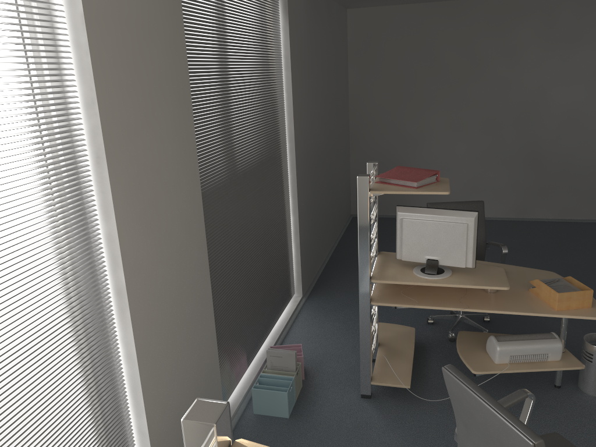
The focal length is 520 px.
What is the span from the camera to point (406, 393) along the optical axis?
142 inches

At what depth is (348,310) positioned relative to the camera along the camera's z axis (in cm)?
489

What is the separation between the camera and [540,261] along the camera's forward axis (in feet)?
19.2

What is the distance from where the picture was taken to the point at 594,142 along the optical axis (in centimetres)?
687

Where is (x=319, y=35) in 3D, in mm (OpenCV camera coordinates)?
(228, -2024, 5548)

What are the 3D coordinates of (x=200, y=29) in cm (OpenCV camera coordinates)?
(-56, -111, 295)

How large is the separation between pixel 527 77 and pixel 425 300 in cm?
480

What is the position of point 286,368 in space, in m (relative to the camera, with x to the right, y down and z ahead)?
(-0.08, 1.02, 3.63)

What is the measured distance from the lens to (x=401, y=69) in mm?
7217

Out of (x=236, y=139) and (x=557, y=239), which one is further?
(x=557, y=239)

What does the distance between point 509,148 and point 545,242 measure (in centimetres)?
149

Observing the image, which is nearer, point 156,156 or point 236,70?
point 156,156

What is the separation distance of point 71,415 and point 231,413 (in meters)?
1.60

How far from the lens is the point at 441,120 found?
7275 mm

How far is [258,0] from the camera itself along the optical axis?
3.87 meters

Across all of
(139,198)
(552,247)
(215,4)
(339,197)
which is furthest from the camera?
(339,197)

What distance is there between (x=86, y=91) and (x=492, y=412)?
74.0 inches

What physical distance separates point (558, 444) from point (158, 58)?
251cm

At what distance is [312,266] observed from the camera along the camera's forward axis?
5517mm

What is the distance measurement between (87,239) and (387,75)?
6057mm

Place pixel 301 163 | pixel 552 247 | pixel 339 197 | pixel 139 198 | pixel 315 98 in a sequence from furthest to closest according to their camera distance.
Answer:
1. pixel 339 197
2. pixel 552 247
3. pixel 315 98
4. pixel 301 163
5. pixel 139 198

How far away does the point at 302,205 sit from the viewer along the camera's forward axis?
506 centimetres

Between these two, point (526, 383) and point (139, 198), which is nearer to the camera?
point (139, 198)
